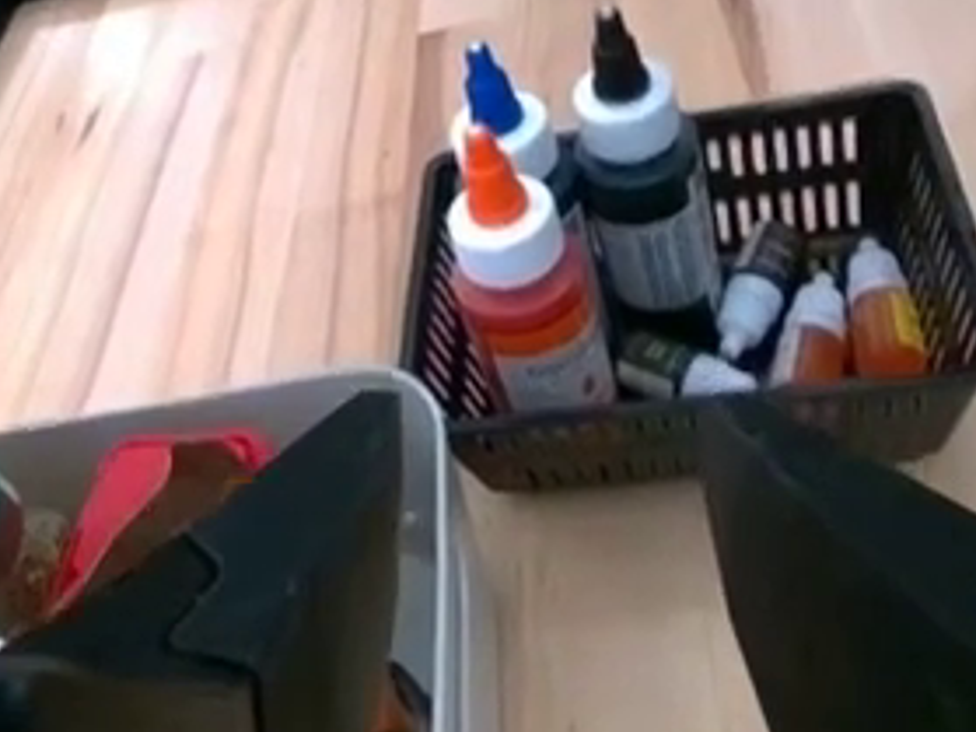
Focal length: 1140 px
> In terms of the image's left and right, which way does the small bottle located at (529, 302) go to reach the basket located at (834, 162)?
Right.
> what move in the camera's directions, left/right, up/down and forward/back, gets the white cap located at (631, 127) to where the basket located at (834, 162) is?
2.8 inches right, 0.2 inches down and 2.2 inches forward.
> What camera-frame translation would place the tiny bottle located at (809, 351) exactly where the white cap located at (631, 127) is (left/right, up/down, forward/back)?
2.1 inches left, 2.4 inches up and 0.8 inches back.
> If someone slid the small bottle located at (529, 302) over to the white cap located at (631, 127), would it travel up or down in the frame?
Up.
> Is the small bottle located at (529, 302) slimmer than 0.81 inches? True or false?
False.
